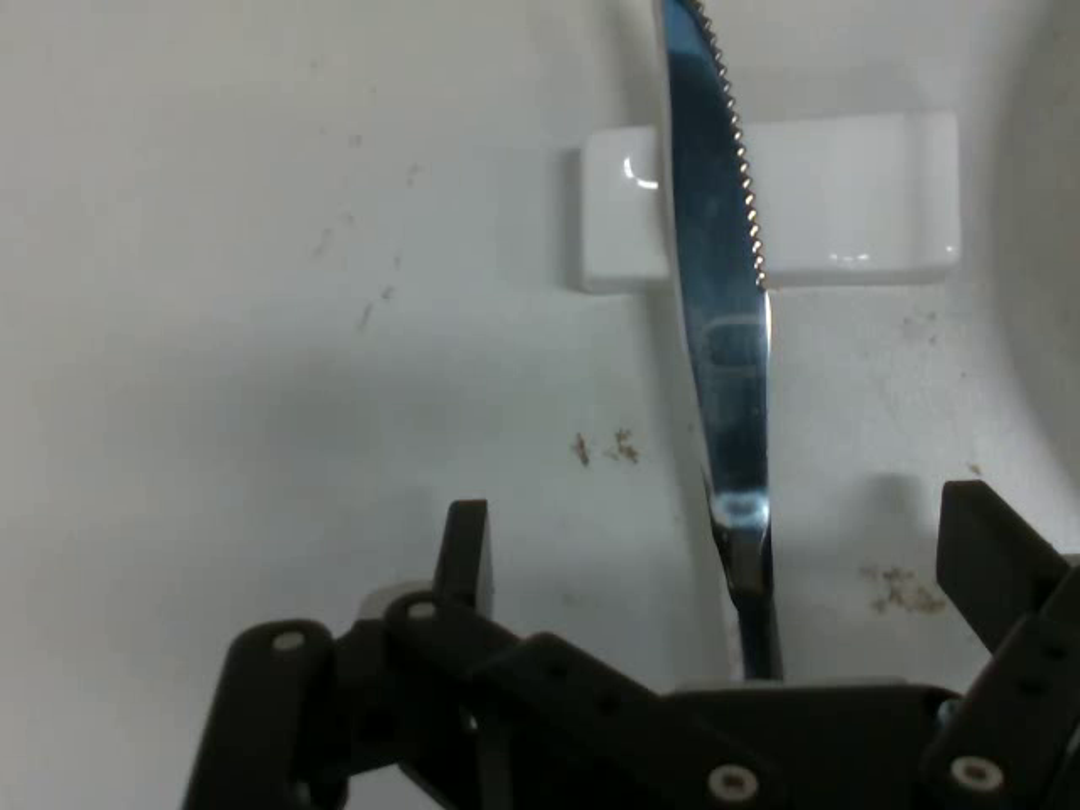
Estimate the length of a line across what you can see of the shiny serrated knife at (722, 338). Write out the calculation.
Physical size ≈ 1.7 cm
Opposite edges: (683, 343), (769, 334)
Size in the image = √((769 − 683)² + (343 − 334)²) = 86 px
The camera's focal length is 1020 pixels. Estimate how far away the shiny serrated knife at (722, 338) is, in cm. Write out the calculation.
Depth = focal length × physical size / size in the image = 1020 × 1.7 / 86 = 20.2 cm
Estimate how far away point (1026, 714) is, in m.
0.10
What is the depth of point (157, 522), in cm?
23.2
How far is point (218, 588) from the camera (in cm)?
22.9
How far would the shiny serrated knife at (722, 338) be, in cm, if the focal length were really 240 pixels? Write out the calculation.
Depth = focal length × physical size / size in the image = 240 × 1.7 / 86 = 4.7 cm
